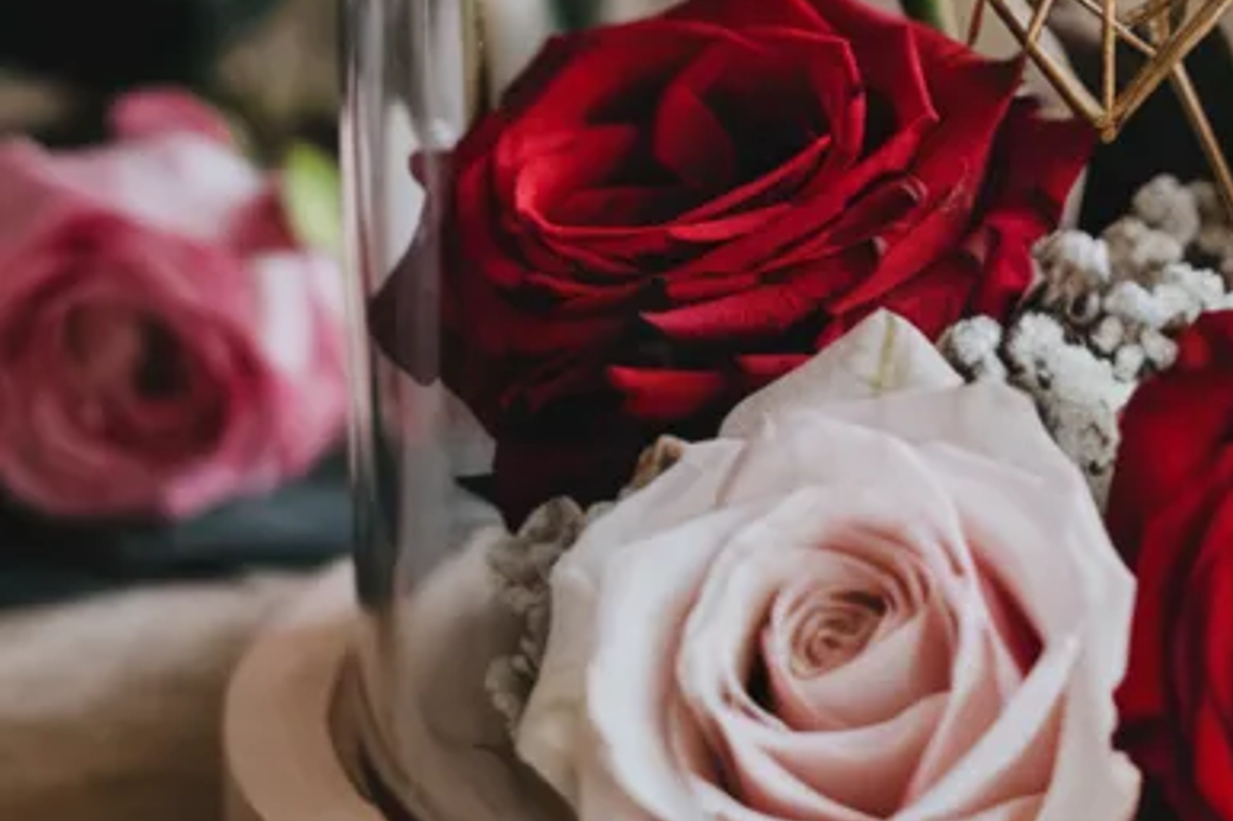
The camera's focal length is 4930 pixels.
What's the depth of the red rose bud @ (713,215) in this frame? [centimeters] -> Maybe 55.6 cm.
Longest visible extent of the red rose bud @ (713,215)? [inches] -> Roughly 3.1 in at its longest.
